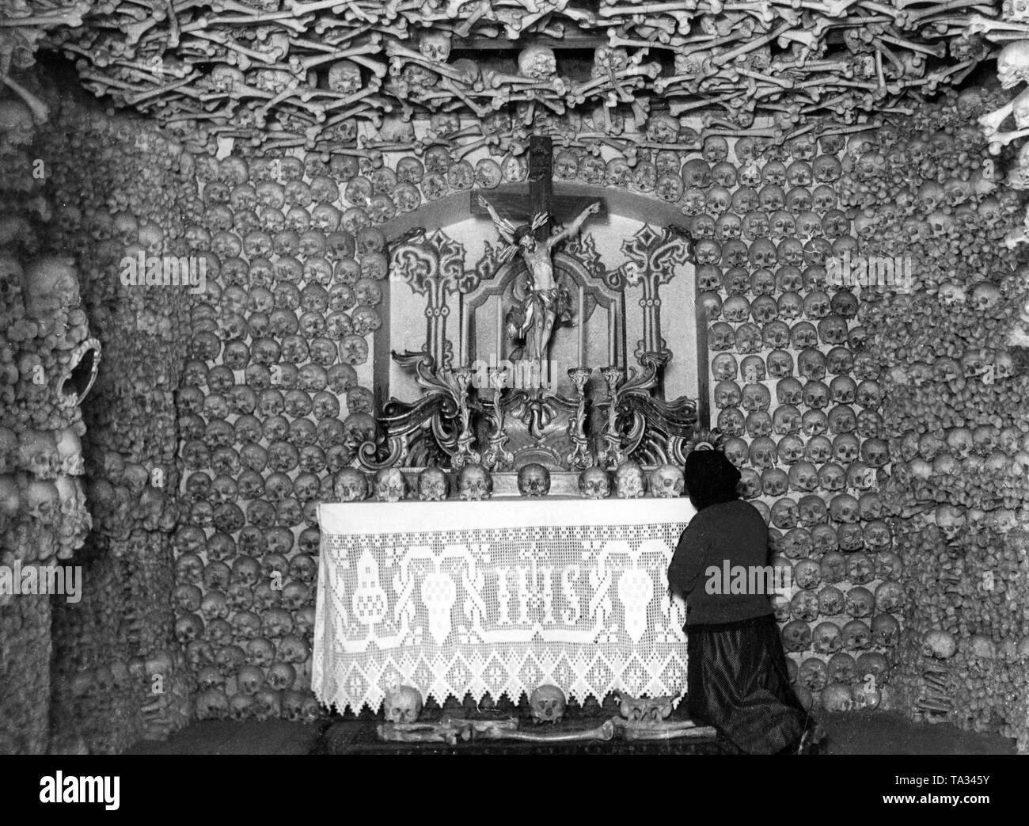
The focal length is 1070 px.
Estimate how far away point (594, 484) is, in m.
5.879
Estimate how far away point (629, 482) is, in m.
5.891
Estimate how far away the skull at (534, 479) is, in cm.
593.0
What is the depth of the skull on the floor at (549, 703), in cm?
536.3
